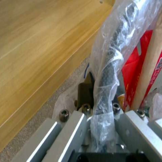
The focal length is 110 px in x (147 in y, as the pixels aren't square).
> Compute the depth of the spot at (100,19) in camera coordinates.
Relative to the camera, the spot at (100,19) sits at a depth of 0.405 meters.
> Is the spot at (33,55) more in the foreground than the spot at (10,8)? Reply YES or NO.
YES
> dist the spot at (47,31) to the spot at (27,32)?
The vector from the spot at (47,31) to the spot at (27,32) has a length of 0.058 meters.
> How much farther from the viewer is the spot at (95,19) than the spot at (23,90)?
The spot at (95,19) is farther from the camera than the spot at (23,90) by 0.134 meters.
